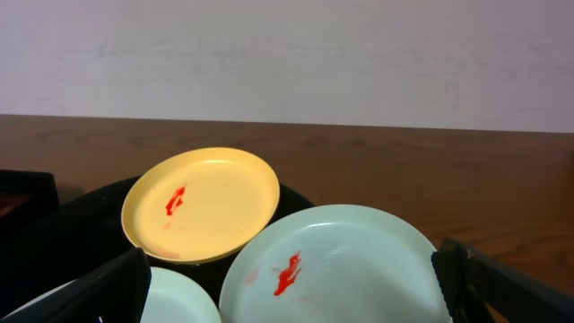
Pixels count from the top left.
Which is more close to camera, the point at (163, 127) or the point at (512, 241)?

The point at (512, 241) is the nearer one.

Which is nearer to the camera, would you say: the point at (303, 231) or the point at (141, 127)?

It's the point at (303, 231).

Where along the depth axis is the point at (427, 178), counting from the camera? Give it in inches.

17.4 inches, roughly.

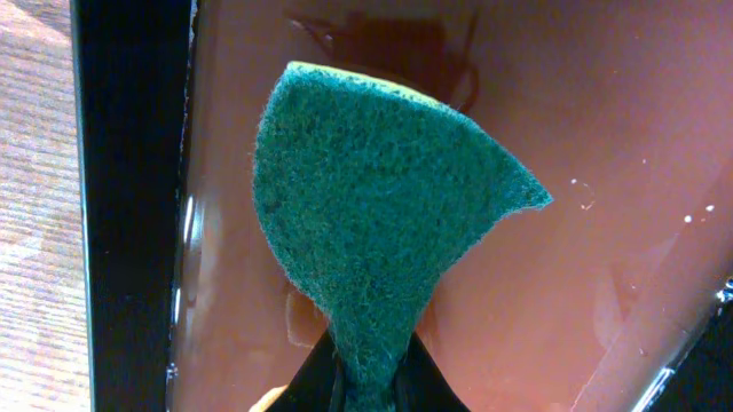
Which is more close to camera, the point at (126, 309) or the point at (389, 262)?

The point at (389, 262) is the nearer one.

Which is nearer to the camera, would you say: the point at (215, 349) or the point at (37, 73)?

It's the point at (37, 73).

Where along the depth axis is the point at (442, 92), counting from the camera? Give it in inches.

4.0 inches, roughly.

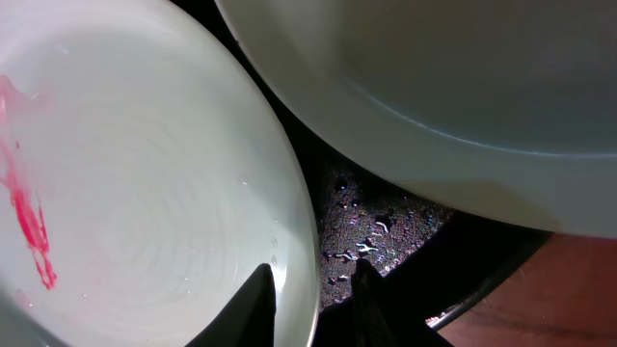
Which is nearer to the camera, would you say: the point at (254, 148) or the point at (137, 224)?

It's the point at (254, 148).

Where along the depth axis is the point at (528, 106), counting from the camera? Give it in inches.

3.5 inches, roughly.

